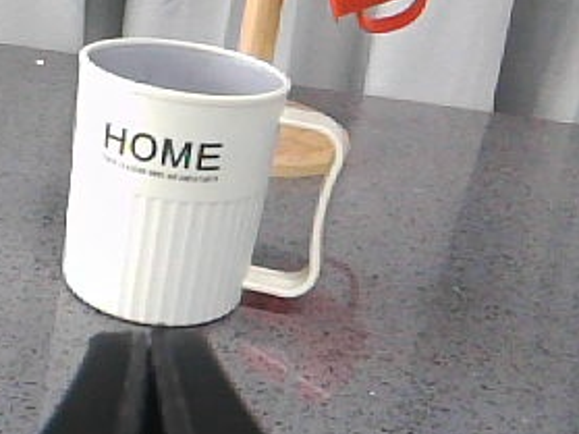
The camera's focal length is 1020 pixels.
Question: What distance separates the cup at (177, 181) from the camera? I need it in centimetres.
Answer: 37.0 cm

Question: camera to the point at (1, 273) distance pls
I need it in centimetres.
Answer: 41.5 cm

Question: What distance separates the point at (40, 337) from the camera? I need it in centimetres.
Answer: 37.6 cm

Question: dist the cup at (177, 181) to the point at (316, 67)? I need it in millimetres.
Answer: 428 mm

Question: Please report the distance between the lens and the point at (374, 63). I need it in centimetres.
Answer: 77.0 cm

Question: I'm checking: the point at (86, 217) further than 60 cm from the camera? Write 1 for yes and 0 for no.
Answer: 0

